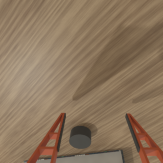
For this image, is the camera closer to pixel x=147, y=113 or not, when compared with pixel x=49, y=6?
no
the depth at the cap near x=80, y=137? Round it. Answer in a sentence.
The cap near x=80, y=137 is at a depth of 17 cm.
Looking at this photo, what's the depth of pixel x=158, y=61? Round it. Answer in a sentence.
In this image, the depth of pixel x=158, y=61 is roughly 13 cm.
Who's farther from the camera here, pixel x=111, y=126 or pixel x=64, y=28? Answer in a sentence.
Of the two, pixel x=111, y=126 and pixel x=64, y=28, the farther is pixel x=111, y=126.
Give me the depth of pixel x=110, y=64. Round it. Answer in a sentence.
The z-distance from the camera to pixel x=110, y=64 is 13 cm.
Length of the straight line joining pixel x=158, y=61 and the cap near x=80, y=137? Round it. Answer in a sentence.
As the crow flies, pixel x=158, y=61 to the cap near x=80, y=137 is 12 cm.
